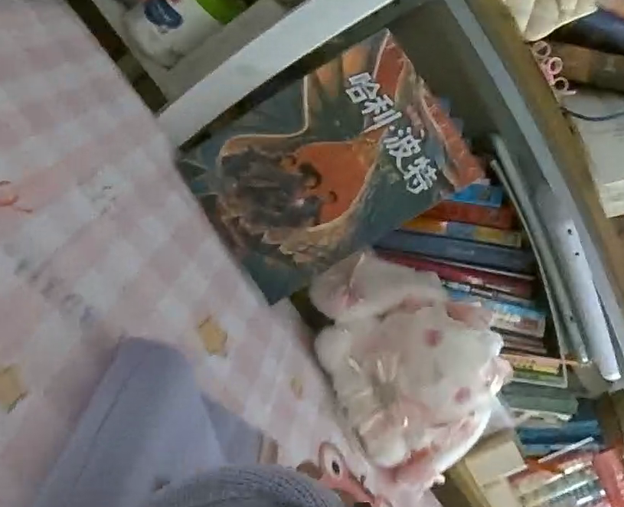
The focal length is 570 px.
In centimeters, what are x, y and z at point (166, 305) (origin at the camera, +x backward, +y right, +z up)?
(-41.4, -10.8, -3.6)

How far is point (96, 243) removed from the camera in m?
0.38

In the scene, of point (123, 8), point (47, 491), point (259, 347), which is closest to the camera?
point (47, 491)

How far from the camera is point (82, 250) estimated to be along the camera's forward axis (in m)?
0.36

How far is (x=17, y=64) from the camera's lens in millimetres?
398

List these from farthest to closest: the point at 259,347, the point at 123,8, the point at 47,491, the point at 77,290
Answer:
the point at 123,8 → the point at 259,347 → the point at 77,290 → the point at 47,491

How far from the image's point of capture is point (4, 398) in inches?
10.02

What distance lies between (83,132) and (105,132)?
1.16 inches

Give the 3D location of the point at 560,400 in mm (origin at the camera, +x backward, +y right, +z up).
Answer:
(-700, 335, -188)

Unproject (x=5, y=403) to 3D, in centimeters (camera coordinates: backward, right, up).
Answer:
(-25.3, -15.6, -6.8)

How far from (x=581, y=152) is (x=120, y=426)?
468mm

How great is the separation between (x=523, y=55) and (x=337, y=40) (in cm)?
17.4

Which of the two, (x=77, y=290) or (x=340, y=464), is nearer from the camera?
(x=77, y=290)

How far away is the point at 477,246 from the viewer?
2.106ft

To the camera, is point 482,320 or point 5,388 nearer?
point 5,388

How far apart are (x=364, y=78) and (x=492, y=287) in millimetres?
292

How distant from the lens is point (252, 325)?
506mm

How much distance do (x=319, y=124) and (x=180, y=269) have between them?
7.22 inches

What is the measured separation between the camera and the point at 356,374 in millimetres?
550

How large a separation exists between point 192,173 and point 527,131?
1.227ft

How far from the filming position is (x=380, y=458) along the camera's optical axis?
55.7 centimetres

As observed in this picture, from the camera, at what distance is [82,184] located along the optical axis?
0.40 metres

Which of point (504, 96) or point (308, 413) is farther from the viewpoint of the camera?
point (504, 96)
